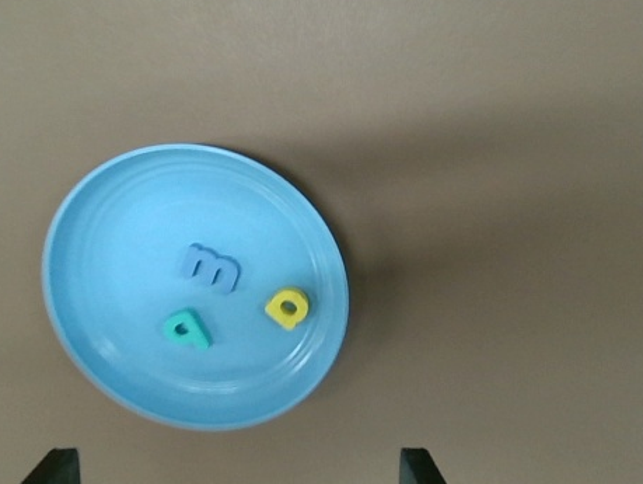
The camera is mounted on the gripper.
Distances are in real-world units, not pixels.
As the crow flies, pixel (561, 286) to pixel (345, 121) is 171mm.
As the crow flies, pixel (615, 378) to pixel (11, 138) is 426mm.
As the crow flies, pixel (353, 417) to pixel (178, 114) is 240mm.
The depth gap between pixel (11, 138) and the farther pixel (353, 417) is 55mm.
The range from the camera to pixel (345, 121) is 326mm.
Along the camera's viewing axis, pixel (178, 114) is 327mm out.
